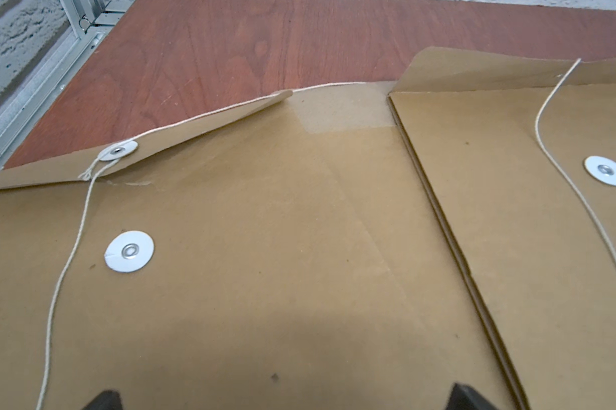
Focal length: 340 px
Query: How far past the fingertips, in the pointing direction, is the round white button at (129, 250)?
[A] 90 mm
[B] 50 mm
Result: A
Query: How big is the sideways gap from the hand to the round white button at (129, 250), and which way?
[A] 86 mm right
[B] 86 mm left
Result: B
